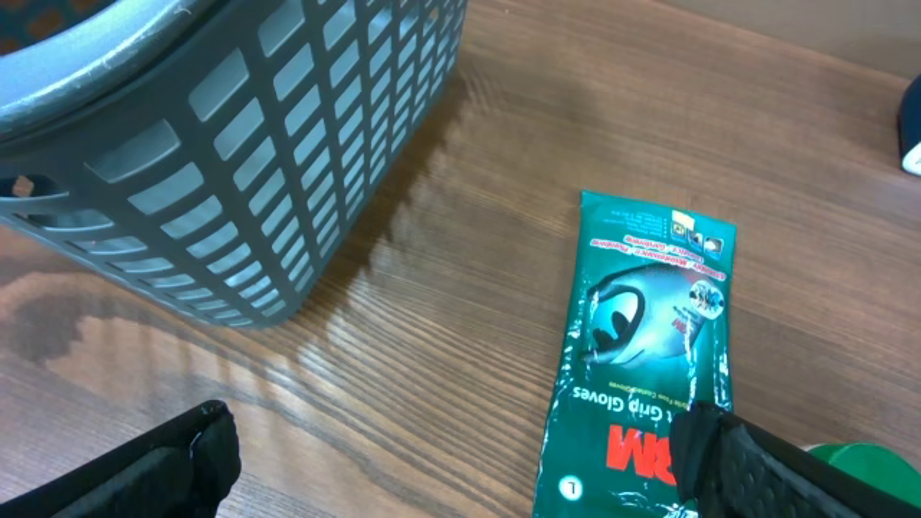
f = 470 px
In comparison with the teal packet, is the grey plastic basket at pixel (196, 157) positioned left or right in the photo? left
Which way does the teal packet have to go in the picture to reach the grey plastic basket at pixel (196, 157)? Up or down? up
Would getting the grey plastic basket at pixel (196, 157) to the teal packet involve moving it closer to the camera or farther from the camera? farther
